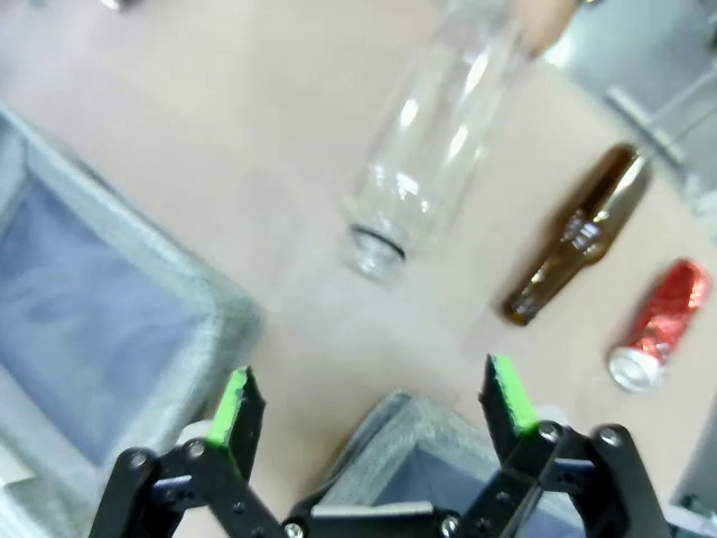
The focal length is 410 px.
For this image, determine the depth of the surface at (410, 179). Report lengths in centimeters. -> 26.6 cm
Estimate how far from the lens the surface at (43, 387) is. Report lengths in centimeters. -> 26.0 cm
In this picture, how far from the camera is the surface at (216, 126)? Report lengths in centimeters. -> 31.4 cm
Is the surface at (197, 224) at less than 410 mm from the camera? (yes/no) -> Yes
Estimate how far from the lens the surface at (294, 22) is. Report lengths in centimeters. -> 33.4 cm
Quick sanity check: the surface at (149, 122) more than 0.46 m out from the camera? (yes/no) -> No
